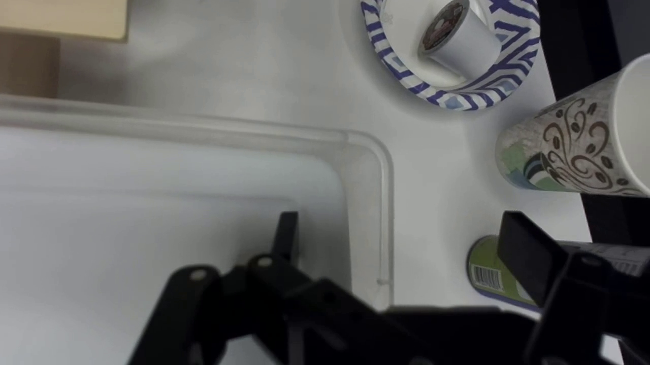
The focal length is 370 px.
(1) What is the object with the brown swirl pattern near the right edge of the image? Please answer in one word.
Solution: Cup
(2) Checking: how far is the spot at 126,244 from my camera right now? No need to be exact.
Solution: 0.15 m
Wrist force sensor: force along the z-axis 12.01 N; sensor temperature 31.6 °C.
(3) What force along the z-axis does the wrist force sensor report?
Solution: The wrist force sensor reports a force of 12.01 N along the z-axis.
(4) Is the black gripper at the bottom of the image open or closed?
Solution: The gripper is open.
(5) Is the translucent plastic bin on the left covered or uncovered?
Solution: It is uncovered.
